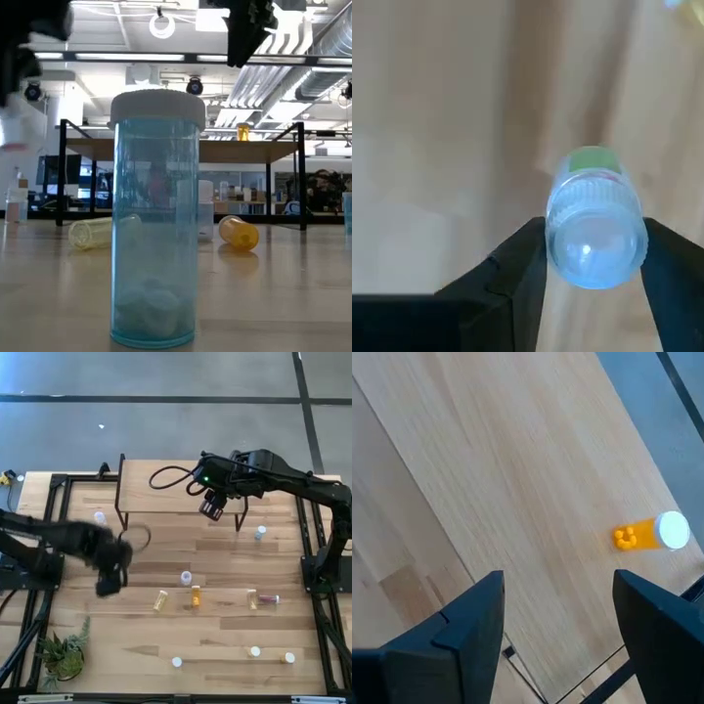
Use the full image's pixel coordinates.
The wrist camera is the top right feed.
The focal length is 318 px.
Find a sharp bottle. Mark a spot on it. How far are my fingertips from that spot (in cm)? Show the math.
Where the fingertips would meet: at (598, 234), depth ≈ 11.0 cm
Sharp bottle: at (593, 222), depth ≈ 8.7 cm
Forward = object depth - fingertip depth = 8.7 - 11.0 = -2.3 cm
Right of the fingertips ≈ -0.3 cm
Down from the fingertips ≈ -0.7 cm
Straight-line distance = √(forward² + right² + down²) = √((-2.3)² + (-0.3)² + (-0.7)²) = 2.4 cm
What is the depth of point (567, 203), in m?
0.09
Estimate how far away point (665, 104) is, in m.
0.23
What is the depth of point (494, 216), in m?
0.25
